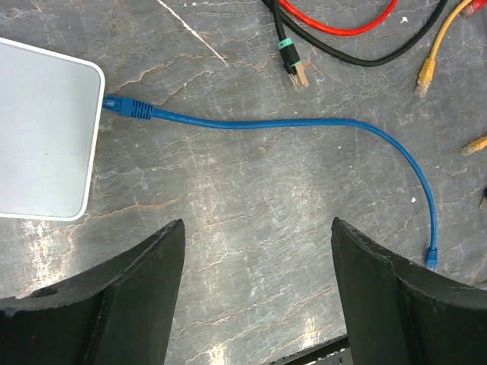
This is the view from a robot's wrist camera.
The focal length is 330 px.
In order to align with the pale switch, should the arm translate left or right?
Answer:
left
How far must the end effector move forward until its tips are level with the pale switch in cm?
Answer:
around 7.3 centimeters
